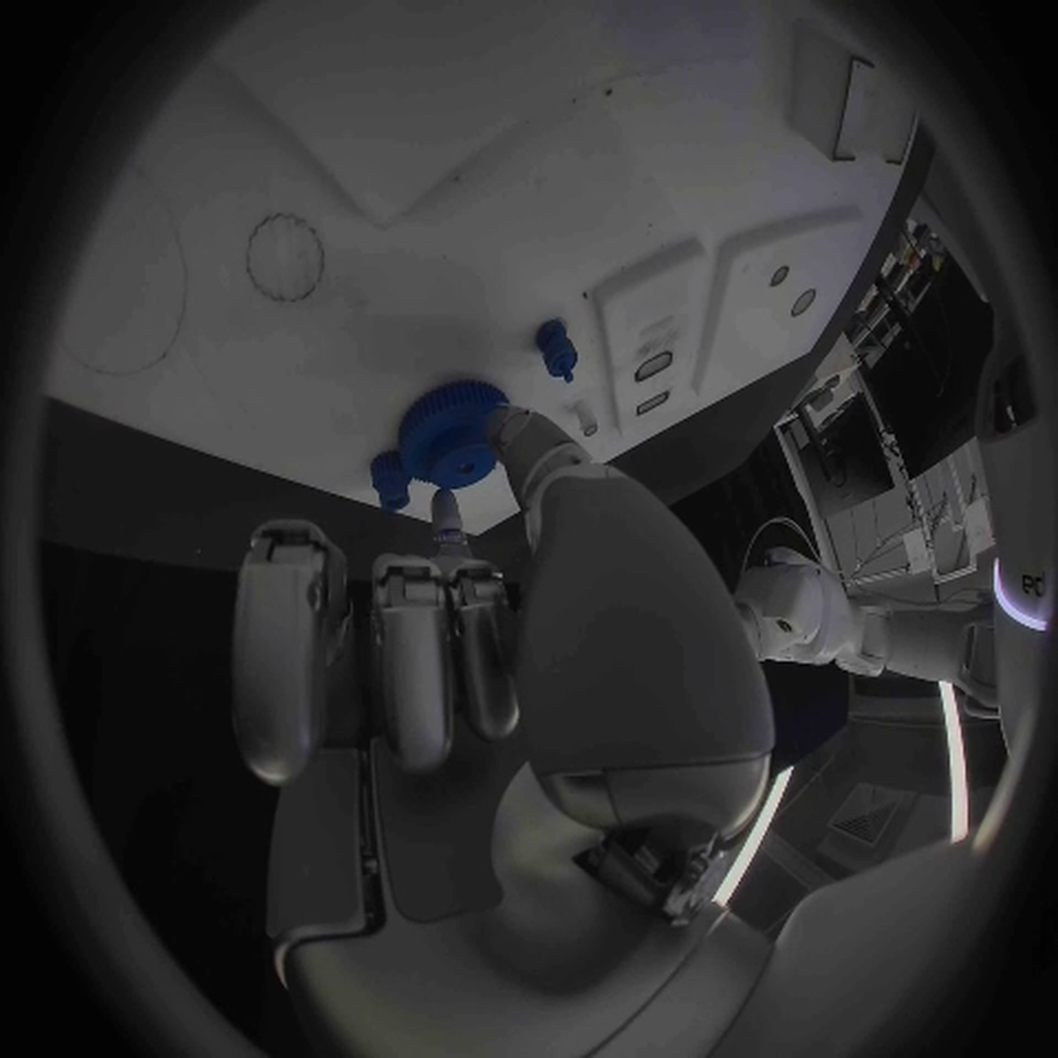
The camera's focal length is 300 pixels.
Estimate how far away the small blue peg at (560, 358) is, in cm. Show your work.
Real span ~ 2.2 cm
Opposite edges: (545, 325), (570, 379)
Span in pixels = sqrt((570 - 545)**2 + (379 - 325)**2) = 60 px
Distance = focal length * real span / span in pixels = 300 * 2.2 / 60 = 11.0 cm
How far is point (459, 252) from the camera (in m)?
0.077
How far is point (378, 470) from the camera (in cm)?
14.3
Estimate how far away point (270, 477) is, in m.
0.119
